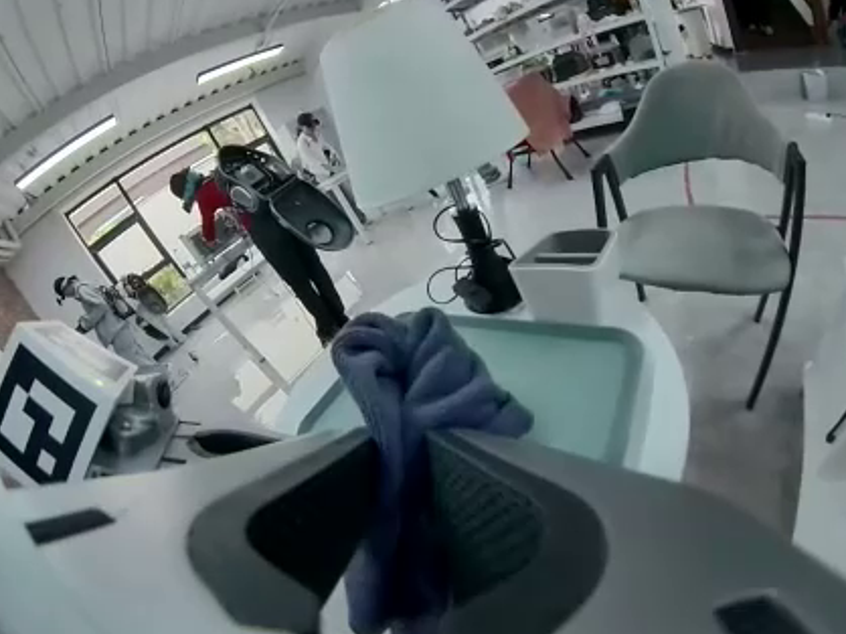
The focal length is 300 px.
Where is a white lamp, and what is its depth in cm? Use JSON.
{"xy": [417, 108], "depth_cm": 24.9}
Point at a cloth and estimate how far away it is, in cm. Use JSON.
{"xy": [413, 377], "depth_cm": 11.4}
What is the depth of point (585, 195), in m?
1.85
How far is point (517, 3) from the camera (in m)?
2.27
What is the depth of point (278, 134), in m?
4.29
